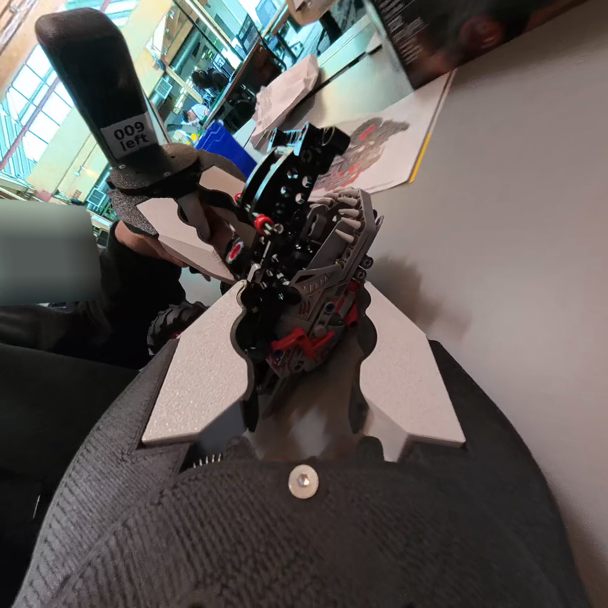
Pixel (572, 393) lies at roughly 9.4 cm from the camera.
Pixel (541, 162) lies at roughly 13.9 cm from the camera.
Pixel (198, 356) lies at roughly 8.3 cm from the camera.
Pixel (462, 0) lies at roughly 18.7 cm from the camera.
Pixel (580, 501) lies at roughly 8.3 cm from the camera.
